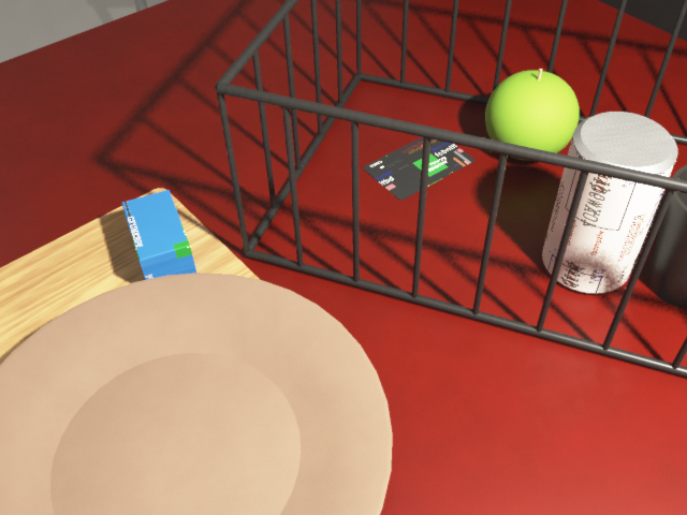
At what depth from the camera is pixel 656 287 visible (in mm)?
541

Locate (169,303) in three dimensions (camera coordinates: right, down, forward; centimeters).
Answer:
(-12.5, 3.3, 52.7)

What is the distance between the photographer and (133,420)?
478 mm

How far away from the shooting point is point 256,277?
1.852 feet

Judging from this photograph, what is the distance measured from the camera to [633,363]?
50.5 cm

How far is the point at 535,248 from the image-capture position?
0.580 meters

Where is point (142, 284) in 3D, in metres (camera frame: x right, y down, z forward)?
(-0.145, 0.020, 0.530)

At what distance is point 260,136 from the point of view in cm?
68.2

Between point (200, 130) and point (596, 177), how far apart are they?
0.375 metres

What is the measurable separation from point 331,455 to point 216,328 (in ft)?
0.421

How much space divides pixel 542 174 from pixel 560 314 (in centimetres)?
15.5

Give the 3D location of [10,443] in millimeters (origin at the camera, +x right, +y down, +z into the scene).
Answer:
(-207, 116, 458)

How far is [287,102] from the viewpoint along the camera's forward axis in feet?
1.475

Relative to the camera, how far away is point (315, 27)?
1.937 feet

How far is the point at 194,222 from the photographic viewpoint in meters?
0.606
